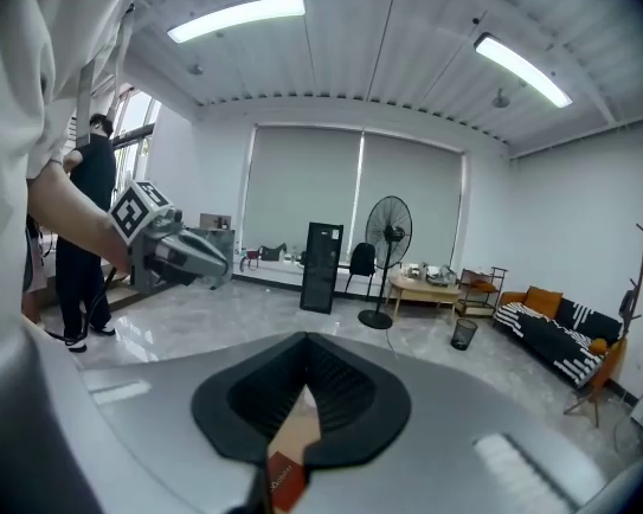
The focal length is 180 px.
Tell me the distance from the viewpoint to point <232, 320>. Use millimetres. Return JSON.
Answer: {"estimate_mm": 1640}
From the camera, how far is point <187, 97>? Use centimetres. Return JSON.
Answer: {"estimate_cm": 179.5}
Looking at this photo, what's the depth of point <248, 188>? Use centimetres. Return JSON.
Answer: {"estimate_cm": 263.9}
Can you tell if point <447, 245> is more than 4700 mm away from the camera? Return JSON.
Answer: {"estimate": false}
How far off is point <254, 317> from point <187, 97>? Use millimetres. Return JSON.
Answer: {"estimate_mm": 3510}
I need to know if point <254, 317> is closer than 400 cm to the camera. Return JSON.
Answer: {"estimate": true}
